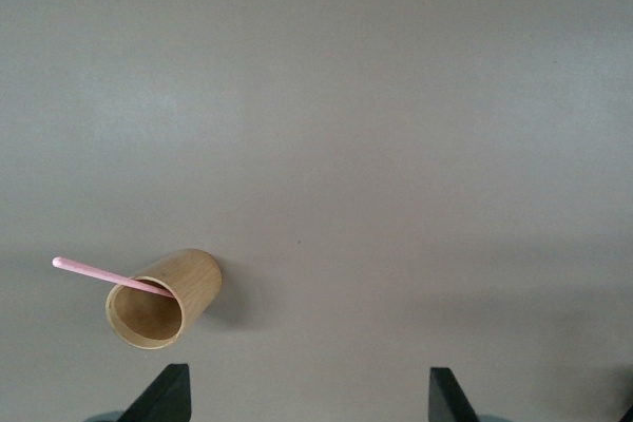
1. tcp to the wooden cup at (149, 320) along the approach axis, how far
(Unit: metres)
Roughly 0.289 m.
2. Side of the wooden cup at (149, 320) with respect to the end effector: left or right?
Hmm, left.
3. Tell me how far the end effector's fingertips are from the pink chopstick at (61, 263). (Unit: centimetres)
Something like 26.6 cm.
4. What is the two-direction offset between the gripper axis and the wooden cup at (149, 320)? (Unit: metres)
The gripper should go 0.202 m to the left and 0.079 m down.
